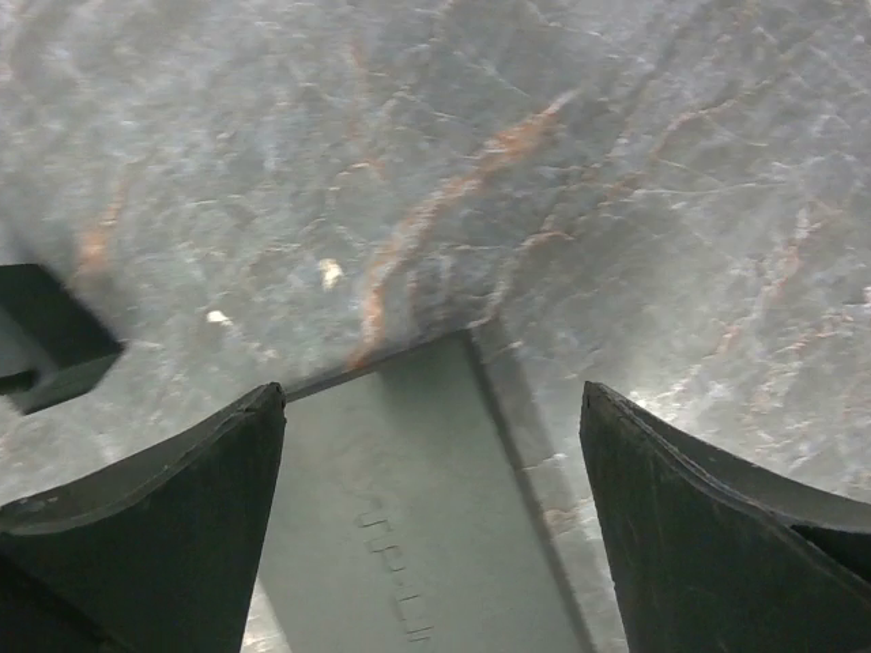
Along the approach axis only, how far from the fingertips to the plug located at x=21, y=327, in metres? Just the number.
0.044

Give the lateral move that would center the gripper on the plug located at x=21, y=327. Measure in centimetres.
left: 14.0

